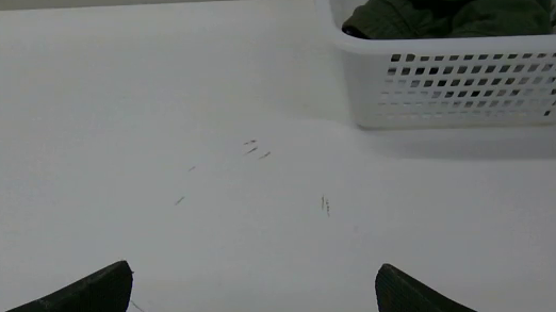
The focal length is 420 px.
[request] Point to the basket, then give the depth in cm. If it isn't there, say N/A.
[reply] (472, 80), 33 cm
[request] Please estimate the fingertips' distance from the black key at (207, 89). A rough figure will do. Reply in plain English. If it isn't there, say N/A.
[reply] N/A
